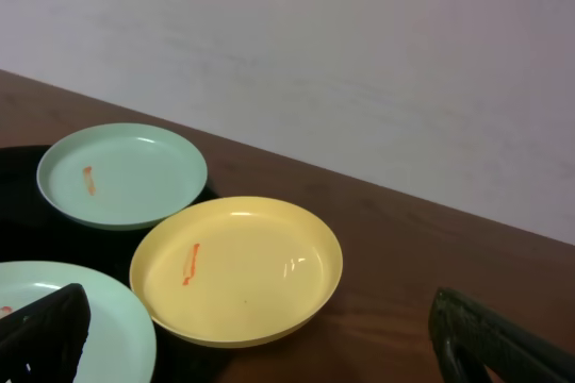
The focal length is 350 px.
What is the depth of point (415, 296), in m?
0.37
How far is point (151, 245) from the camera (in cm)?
32.1
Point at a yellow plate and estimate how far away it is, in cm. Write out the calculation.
Location: (237, 265)
Edges: (130, 272), (341, 272)
Size in the image = 341 - 130 = 211 px
Physical size ≈ 17.9 cm
Distance from the camera = focal length * physical size / size in the image = 350 * 17.9 / 211 = 29.7 cm
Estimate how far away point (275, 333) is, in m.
0.25
